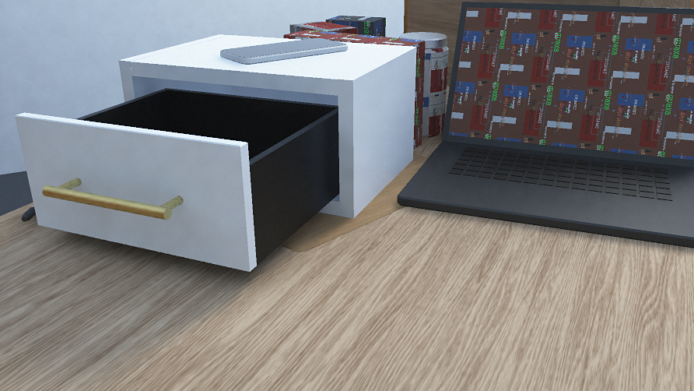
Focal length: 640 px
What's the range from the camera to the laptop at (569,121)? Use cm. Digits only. 89.8
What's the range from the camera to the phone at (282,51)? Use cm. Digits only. 79.3
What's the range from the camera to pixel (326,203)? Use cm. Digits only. 72.6
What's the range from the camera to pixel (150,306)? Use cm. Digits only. 56.7
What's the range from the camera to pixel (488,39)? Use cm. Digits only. 94.4
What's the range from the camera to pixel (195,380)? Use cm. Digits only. 47.4
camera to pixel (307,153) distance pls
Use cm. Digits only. 66.2
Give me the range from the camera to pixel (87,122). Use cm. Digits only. 60.6
